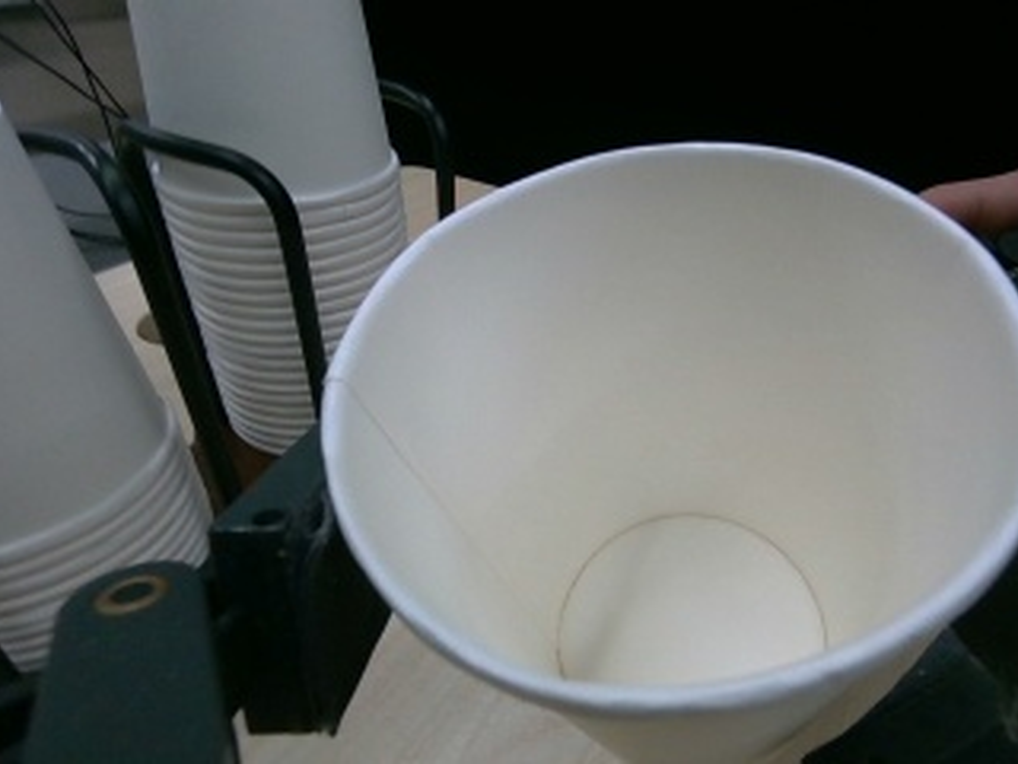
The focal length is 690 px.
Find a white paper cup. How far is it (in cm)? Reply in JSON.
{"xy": [688, 415], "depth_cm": 11.5}
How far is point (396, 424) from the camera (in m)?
0.079
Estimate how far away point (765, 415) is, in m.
0.106
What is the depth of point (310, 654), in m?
0.072
